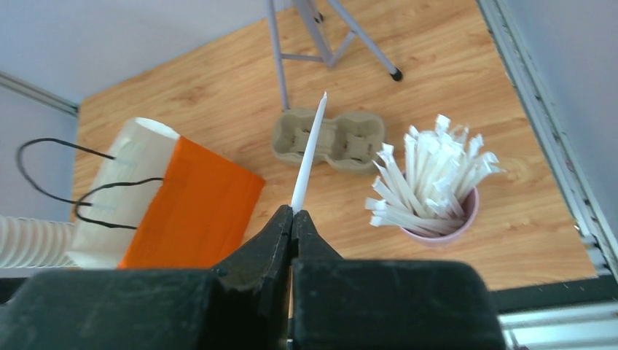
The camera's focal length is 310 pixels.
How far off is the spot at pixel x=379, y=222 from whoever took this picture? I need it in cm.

Approx. 36.7 cm.

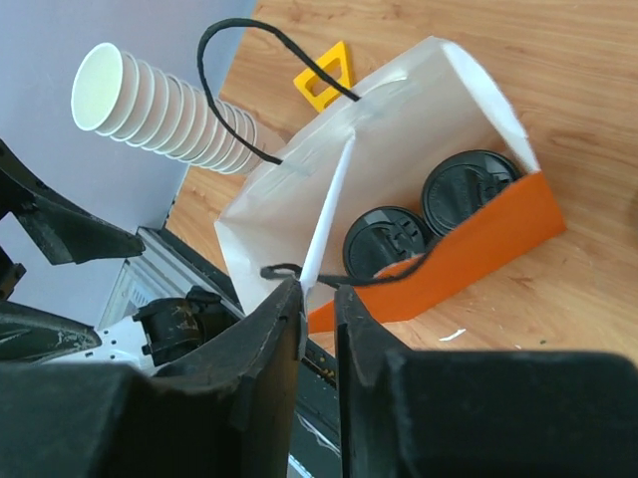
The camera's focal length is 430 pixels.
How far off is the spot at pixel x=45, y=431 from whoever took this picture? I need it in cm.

Approx. 3.2 cm.

